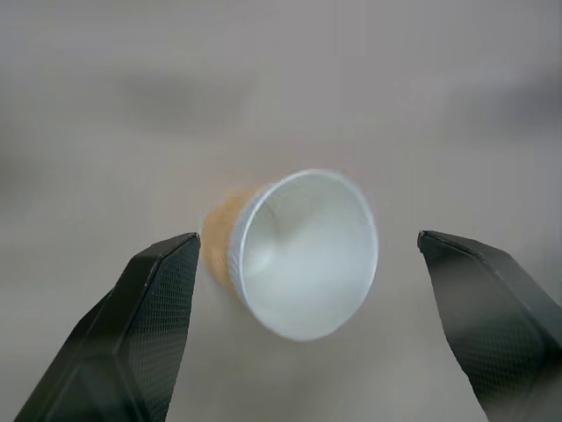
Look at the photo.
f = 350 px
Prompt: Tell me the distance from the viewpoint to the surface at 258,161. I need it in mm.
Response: 233 mm

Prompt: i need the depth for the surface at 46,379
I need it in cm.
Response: 5.6 cm

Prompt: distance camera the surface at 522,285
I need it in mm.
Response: 67 mm

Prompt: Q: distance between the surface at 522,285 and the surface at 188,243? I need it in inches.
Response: 3.0 in

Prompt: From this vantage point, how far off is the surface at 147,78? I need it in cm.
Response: 19.2 cm

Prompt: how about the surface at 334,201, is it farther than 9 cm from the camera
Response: Yep

